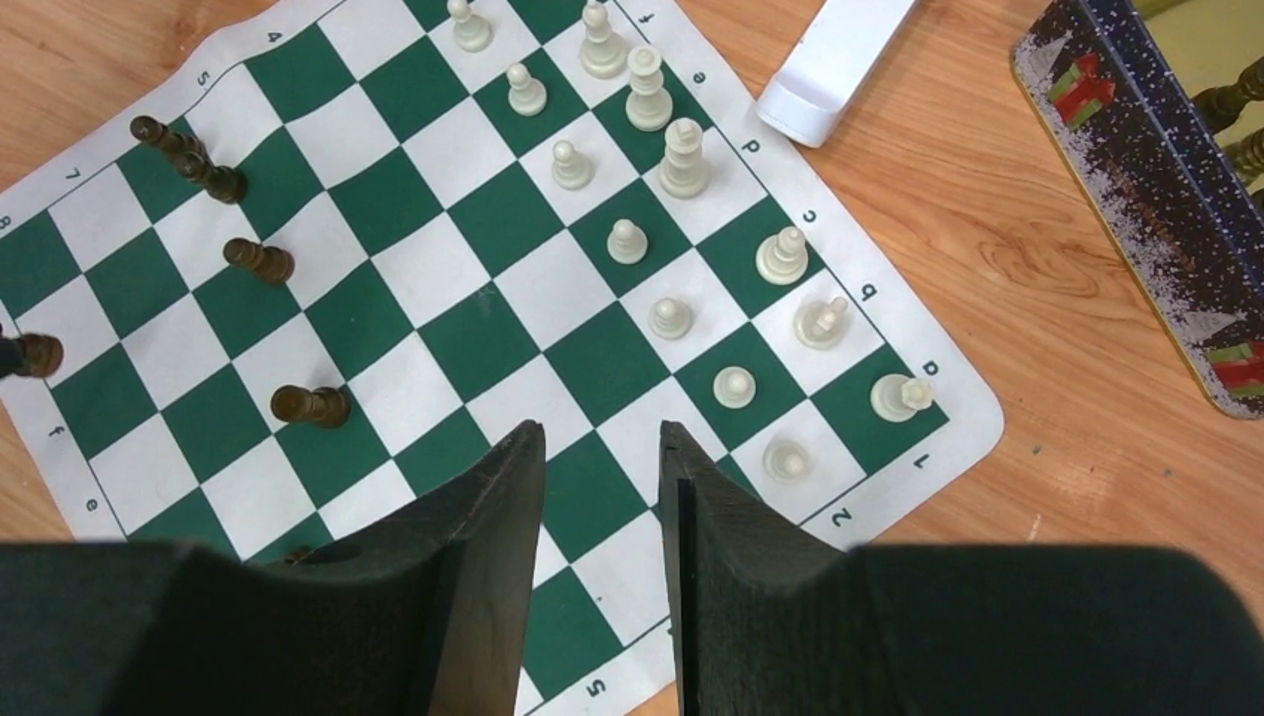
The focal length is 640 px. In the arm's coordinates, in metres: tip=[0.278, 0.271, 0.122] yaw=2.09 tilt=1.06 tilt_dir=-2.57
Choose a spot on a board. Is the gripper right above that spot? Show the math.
Board: pixel (458, 306)
Spot straight below the gripper: (633, 453)
Offset right in the image ≈ -0.072 m
Offset up in the image ≈ 0.058 m
Image right, in the arm's axes = (cos(yaw), sin(yaw)) = (cos(2.09), sin(2.09)) = (-0.496, 0.868)
Image up, in the arm's axes = (-sin(yaw), cos(yaw)) = (-0.868, -0.496)
Move = offset right · image right + offset up · image up = -0.072 · (-0.496, 0.868) + 0.058 · (-0.868, -0.496) = (-0.015, -0.091) m
Goal = tip + move = (0.278, 0.271) + (-0.015, -0.091) = (0.263, 0.180) m
Length of the move = √((-0.015)² + (-0.091)²) = 0.092 m
Lined up (within 0.02 m)? 0.092 ≥ 0.02, so no
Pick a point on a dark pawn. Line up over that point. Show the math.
Dark pawn: pixel (221, 179)
Spot straight below the gripper: (633, 453)
Offset right in the image ≈ -0.173 m
Offset up in the image ≈ 0.111 m
Image right, in the arm's axes = (cos(yaw), sin(yaw)) = (cos(2.09), sin(2.09)) = (-0.496, 0.868)
Image up, in the arm's axes = (-sin(yaw), cos(yaw)) = (-0.868, -0.496)
Move = offset right · image right + offset up · image up = -0.173 · (-0.496, 0.868) + 0.111 · (-0.868, -0.496) = (-0.011, -0.205) m
Goal = tip + move = (0.278, 0.271) + (-0.011, -0.205) = (0.267, 0.066) m
Length of the move = √((-0.011)² + (-0.205)²) = 0.205 m
Lined up before moving (within 0.02 m)? 0.205 ≥ 0.02, so no
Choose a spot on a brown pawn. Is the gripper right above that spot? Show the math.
Brown pawn: pixel (266, 260)
Spot straight below the gripper: (633, 453)
Offset right in the image ≈ -0.148 m
Offset up in the image ≈ 0.075 m
Image right, in the arm's axes = (cos(yaw), sin(yaw)) = (cos(2.09), sin(2.09)) = (-0.496, 0.868)
Image up, in the arm's axes = (-sin(yaw), cos(yaw)) = (-0.868, -0.496)
Move = offset right · image right + offset up · image up = -0.148 · (-0.496, 0.868) + 0.075 · (-0.868, -0.496) = (0.008, -0.166) m
Goal = tip + move = (0.278, 0.271) + (0.008, -0.166) = (0.286, 0.105) m
Length of the move = √(0.008² + (-0.166)²) = 0.166 m
Lined up (within 0.02 m)? 0.166 ≥ 0.02, so no
